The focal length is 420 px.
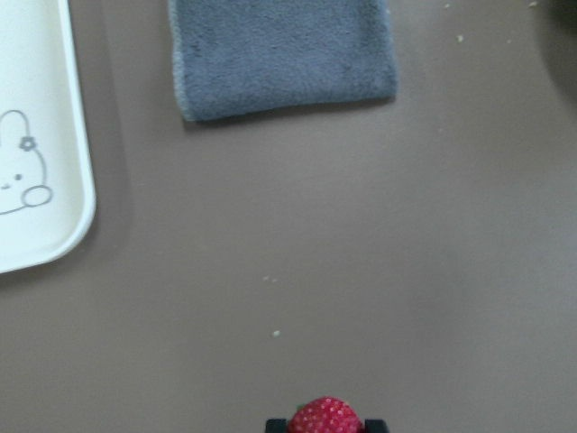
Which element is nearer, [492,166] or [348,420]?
[348,420]

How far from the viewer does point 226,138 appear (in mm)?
239

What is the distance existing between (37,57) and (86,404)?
0.684ft

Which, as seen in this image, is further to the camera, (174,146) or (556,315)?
(174,146)

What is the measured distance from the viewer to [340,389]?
212mm

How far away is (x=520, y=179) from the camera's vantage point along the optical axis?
22.0 cm

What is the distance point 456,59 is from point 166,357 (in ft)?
0.752

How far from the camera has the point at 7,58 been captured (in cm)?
26.0

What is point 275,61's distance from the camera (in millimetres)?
231

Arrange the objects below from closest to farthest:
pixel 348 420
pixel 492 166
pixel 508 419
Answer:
1. pixel 348 420
2. pixel 508 419
3. pixel 492 166

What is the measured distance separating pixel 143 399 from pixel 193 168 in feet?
0.418

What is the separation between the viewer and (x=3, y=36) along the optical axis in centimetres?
26.3

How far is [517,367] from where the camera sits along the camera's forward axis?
0.206 metres

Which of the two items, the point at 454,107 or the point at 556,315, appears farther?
the point at 454,107

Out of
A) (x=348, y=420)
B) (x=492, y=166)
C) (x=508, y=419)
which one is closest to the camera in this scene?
(x=348, y=420)

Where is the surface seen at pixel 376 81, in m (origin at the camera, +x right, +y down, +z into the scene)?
(0.047, -0.072, 0.224)

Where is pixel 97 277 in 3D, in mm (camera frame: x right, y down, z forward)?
(-107, 35, 233)

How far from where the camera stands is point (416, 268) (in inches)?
8.58

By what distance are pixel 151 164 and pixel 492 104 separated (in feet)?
0.638

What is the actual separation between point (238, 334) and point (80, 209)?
11.5 cm

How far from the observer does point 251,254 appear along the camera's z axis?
0.227m

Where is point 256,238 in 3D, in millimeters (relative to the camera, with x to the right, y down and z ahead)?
(-18, 13, 228)

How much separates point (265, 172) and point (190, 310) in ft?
0.282
